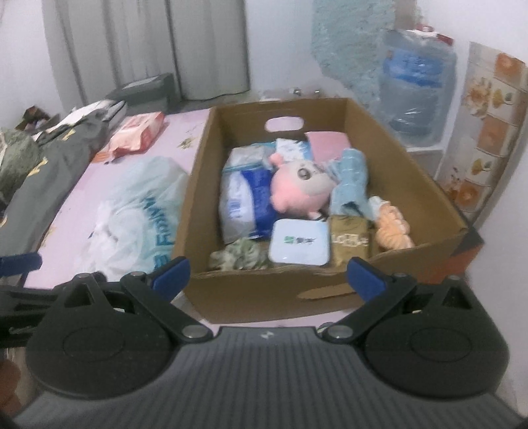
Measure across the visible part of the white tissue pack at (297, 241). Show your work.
Actual span ≈ 6.7 cm
Edges: (270, 240), (330, 244)
Apparent span = √((330 − 270)² + (244 − 240)²) = 60 px
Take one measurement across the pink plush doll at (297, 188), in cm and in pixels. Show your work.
Actual span ≈ 8.7 cm
Edges: (271, 182), (330, 196)
Apparent span = √((330 − 271)² + (196 − 182)²) = 61 px
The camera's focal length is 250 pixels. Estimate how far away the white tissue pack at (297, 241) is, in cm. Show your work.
Distance = focal length × actual span ÷ apparent span = 250 × 6.7 ÷ 60 = 27.9 cm
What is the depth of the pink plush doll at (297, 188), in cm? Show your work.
Distance = focal length × actual span ÷ apparent span = 250 × 8.7 ÷ 61 = 35.7 cm
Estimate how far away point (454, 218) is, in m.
0.21
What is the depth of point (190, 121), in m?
0.72
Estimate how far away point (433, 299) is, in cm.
6.5
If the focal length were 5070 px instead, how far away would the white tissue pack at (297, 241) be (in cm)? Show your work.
Distance = focal length × actual span ÷ apparent span = 5070 × 6.7 ÷ 60 = 566.1 cm
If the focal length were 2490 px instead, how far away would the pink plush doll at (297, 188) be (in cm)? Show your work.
Distance = focal length × actual span ÷ apparent span = 2490 × 8.7 ÷ 61 = 355.1 cm
